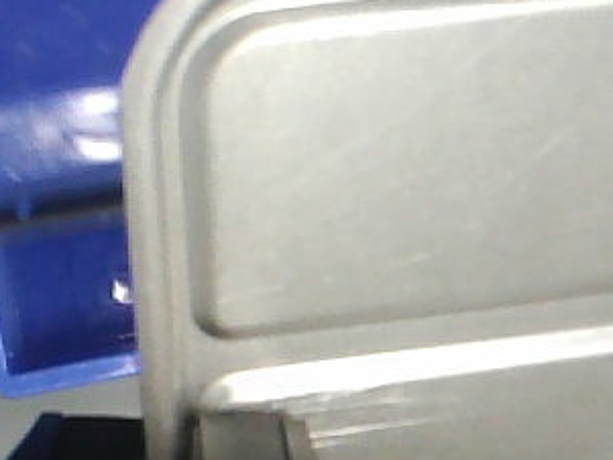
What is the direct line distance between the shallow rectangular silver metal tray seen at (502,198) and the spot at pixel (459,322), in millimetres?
16

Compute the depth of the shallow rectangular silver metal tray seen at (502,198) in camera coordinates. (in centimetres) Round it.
13

